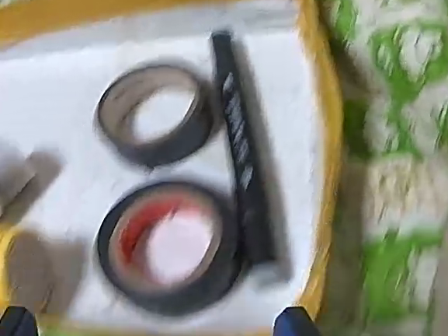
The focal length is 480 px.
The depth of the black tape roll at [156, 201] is 8.2 inches.
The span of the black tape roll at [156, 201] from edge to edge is 2.3 inches.
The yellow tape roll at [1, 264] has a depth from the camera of 7.3 inches.
